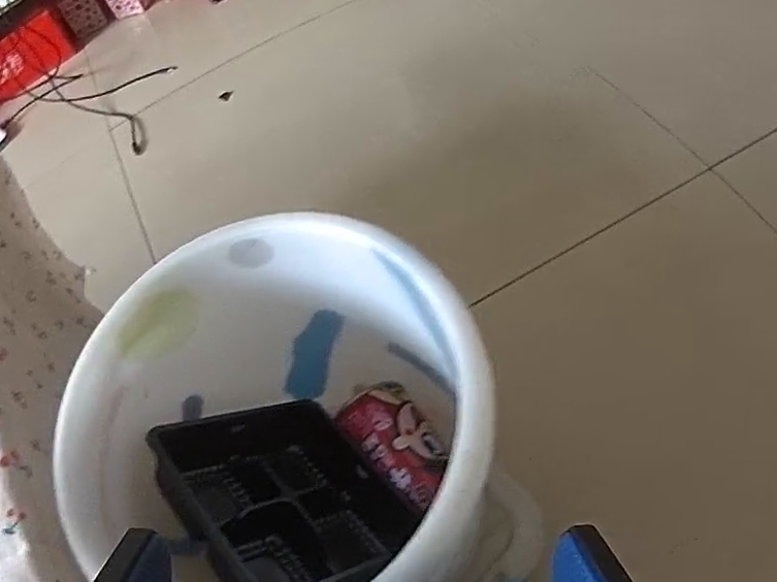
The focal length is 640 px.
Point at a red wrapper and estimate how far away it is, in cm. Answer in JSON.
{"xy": [396, 446], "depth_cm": 35.7}
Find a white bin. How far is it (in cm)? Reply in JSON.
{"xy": [463, 410], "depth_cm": 22.0}
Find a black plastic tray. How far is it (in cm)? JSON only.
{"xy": [288, 508], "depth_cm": 31.0}
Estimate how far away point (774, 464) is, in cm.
46.7
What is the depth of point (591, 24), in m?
0.757
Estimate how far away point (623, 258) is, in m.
0.586
